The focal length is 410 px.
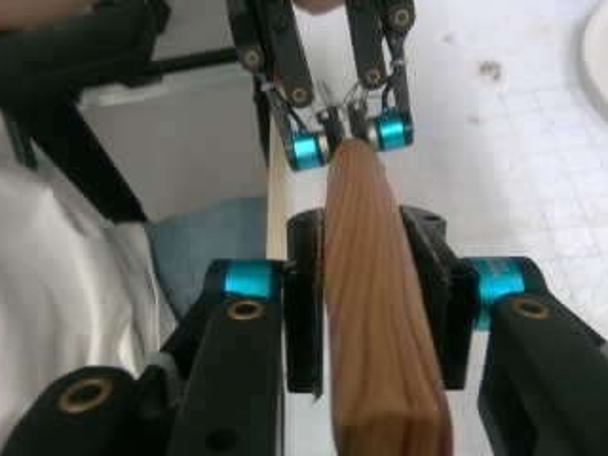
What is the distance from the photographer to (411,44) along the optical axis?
0.360 meters

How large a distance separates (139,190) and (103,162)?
79.9 centimetres

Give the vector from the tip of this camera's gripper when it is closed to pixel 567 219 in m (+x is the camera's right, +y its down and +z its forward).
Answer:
(0.152, -0.012, 0.139)

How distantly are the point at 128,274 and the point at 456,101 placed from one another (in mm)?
303

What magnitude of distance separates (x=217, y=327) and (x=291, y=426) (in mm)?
192

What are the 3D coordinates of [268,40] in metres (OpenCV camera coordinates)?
(-0.014, -0.074, 0.163)

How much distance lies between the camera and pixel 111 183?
1.595ft

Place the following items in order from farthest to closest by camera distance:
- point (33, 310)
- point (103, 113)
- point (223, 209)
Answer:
point (103, 113), point (223, 209), point (33, 310)

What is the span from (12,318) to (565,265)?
1.142 feet

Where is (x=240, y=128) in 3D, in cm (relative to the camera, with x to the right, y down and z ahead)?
(-19.1, -30.1, 125.2)

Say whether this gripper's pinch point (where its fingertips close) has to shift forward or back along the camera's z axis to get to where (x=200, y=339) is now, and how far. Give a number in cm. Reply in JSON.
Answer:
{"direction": "back", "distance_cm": 3.9}

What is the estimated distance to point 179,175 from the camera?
121.3 centimetres

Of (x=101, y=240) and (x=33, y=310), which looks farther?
(x=101, y=240)

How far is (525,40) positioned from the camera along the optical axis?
0.331m

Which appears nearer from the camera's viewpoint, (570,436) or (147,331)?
(570,436)

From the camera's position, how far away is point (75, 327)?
30.1 cm

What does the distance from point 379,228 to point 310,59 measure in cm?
33.5

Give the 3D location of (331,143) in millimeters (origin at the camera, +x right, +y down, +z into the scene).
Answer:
(11, -35, 170)

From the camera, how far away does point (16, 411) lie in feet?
0.791

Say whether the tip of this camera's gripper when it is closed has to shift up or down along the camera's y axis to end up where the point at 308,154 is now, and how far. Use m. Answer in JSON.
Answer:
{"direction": "up", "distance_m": 0.037}

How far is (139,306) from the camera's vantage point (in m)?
0.332

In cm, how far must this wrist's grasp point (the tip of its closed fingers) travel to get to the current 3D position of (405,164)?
20.4

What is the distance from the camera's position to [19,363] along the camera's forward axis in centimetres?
25.7

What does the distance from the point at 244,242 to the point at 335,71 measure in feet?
0.573

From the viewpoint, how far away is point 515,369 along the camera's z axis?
0.062 meters

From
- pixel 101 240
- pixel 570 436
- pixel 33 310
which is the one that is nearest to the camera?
pixel 570 436

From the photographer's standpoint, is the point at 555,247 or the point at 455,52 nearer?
the point at 555,247
